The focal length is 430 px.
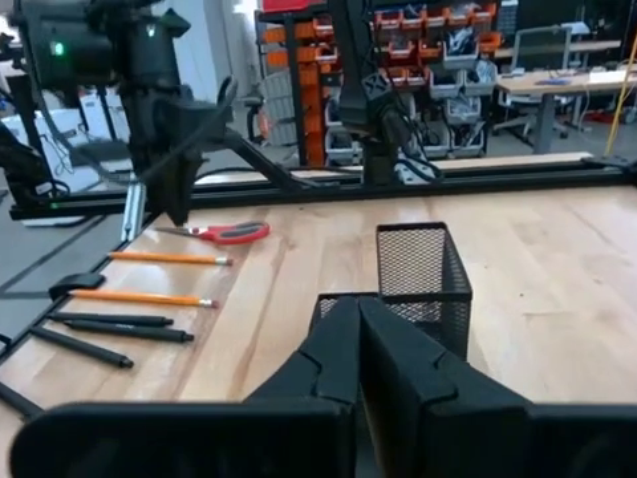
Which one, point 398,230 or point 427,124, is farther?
point 427,124

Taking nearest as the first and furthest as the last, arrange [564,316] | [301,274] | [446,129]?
1. [564,316]
2. [301,274]
3. [446,129]

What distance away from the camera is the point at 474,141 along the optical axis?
2.095 metres

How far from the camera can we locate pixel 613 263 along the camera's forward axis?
17.13 inches

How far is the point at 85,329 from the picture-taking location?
411 millimetres

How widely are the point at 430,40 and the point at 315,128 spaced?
82.3 centimetres

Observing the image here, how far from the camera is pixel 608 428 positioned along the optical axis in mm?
34

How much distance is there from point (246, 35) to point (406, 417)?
4976mm

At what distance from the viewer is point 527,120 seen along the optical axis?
3.357 meters

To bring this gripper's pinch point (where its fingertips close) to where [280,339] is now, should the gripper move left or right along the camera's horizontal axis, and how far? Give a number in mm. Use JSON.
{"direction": "left", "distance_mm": 42}

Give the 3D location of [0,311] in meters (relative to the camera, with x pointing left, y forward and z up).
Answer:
(1.517, 2.023, -0.345)

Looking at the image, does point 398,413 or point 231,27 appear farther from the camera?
point 231,27

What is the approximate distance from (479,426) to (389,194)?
0.625 meters

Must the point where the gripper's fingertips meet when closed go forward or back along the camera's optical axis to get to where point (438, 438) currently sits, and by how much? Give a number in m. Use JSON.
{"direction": "back", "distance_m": 0.057}

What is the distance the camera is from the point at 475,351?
0.341m

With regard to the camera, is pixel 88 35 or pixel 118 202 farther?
pixel 118 202

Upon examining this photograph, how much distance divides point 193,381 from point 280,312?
0.106 m

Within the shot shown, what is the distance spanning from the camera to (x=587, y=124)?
137.83 inches

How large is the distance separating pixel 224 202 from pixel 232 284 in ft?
0.801

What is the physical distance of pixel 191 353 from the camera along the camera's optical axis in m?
0.369

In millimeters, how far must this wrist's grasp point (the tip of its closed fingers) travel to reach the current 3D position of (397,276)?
222

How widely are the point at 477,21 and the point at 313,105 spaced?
38.33 inches

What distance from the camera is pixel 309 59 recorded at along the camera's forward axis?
2462 mm

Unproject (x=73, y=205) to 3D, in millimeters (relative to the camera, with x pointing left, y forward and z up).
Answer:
(405, 706, 56)

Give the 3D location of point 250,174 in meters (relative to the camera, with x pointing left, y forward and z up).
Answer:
(0.125, 0.787, 0.117)

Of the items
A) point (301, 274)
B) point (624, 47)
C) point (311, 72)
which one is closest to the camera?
point (301, 274)

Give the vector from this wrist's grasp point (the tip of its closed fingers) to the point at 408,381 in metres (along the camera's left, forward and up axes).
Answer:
(-0.004, -0.045, -0.002)
